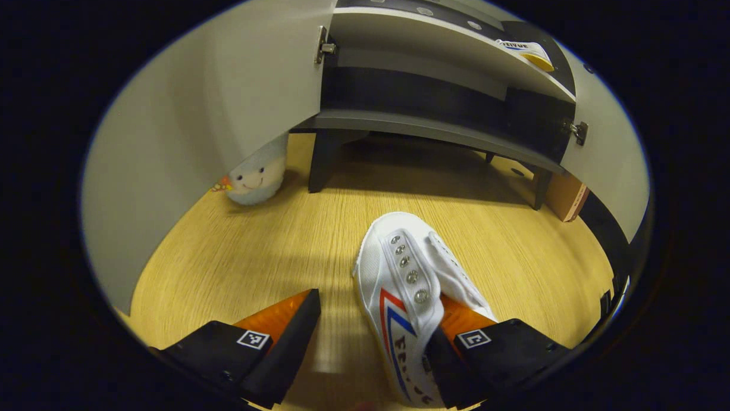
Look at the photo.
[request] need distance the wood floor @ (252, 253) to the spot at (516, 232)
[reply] 36.8 cm
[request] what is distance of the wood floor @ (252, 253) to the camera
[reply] 18.0 cm
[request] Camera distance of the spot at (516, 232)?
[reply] 22.7 cm
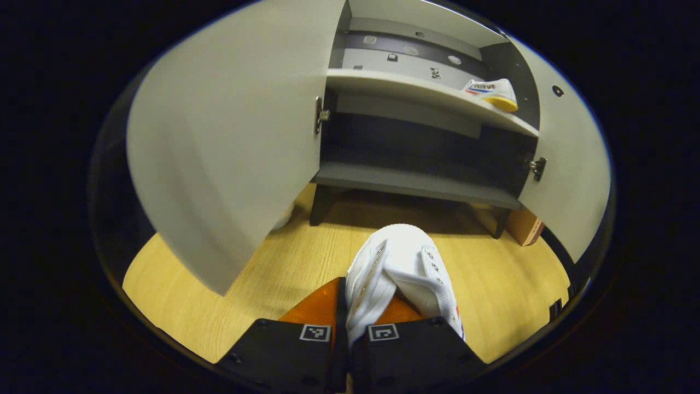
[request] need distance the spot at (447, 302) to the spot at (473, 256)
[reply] 24.3 cm
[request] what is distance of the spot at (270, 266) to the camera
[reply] 21.2 cm
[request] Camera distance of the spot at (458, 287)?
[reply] 19.0 cm
